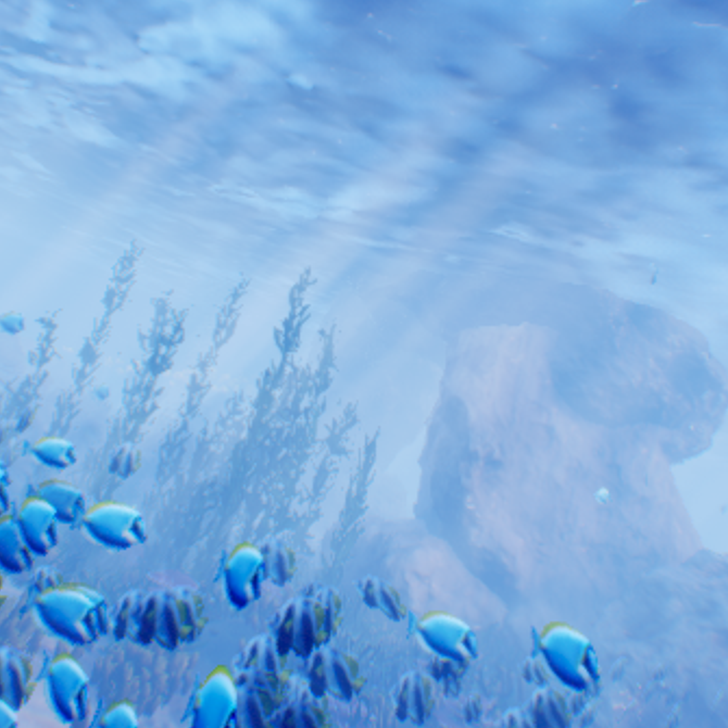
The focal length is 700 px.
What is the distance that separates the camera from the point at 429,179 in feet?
63.4

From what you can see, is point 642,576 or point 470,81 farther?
point 642,576

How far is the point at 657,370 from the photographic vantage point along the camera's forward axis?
23773 mm

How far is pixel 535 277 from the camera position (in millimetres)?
25474

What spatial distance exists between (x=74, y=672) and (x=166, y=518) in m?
12.9

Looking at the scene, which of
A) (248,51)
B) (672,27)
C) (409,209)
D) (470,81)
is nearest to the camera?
(672,27)

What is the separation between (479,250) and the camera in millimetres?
24530

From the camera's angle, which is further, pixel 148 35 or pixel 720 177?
pixel 148 35

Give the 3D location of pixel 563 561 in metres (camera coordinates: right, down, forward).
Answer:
(5.89, 5.64, 21.43)

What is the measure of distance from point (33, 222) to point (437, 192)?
151 feet

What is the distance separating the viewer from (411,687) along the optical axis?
8703 millimetres

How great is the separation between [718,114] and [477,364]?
11896 millimetres

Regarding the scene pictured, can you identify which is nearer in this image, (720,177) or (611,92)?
(611,92)

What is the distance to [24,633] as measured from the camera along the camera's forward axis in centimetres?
1185

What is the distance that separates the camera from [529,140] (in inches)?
596

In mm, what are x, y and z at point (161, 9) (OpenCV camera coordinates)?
(-4470, -7865, 14461)

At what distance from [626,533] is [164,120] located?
1928 centimetres

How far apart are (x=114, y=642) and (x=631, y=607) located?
1235 cm

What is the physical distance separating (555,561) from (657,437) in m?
6.34

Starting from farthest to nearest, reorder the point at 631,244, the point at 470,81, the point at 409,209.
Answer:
1. the point at 409,209
2. the point at 631,244
3. the point at 470,81

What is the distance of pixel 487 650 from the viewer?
63.4ft

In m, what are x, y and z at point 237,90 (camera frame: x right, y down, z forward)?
(-3.30, -7.23, 17.41)

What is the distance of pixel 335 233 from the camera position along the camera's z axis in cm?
2848
